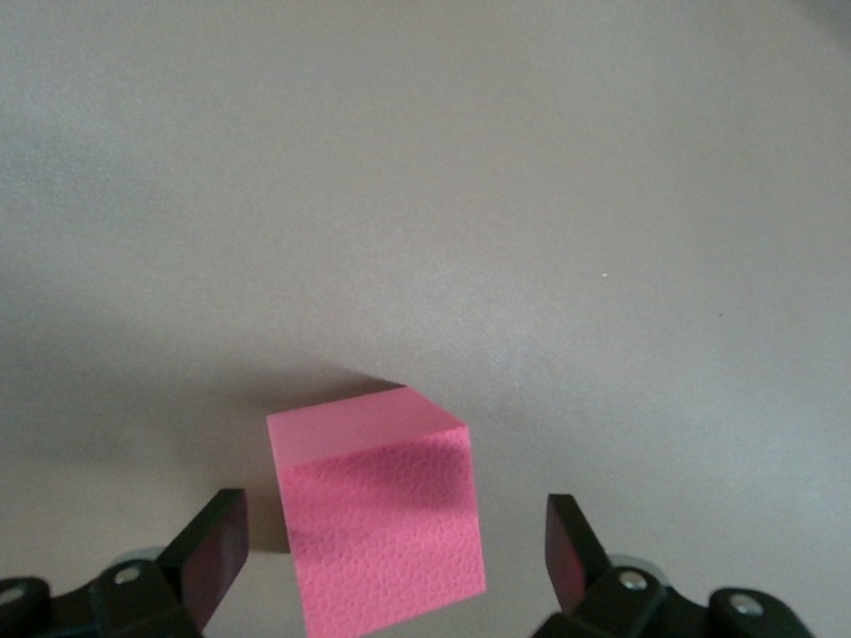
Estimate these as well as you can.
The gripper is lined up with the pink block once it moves 0.5 cm left and 0.8 cm up.
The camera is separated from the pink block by 15.3 cm.
